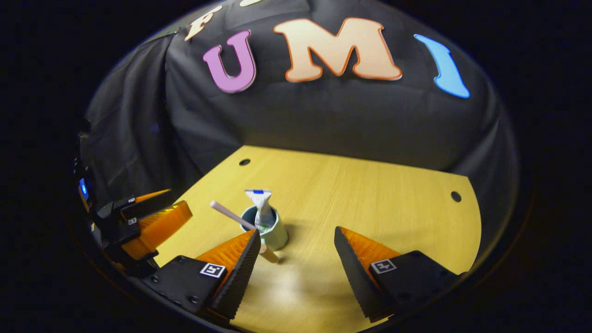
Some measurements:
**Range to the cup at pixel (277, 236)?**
0.243m

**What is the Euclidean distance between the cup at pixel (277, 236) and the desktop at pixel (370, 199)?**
0.261m

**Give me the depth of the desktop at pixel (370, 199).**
0.354m

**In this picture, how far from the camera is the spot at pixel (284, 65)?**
0.365m

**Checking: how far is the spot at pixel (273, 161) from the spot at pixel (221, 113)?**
0.364m

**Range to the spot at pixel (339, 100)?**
0.404m

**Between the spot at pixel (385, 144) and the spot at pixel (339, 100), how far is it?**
0.229m

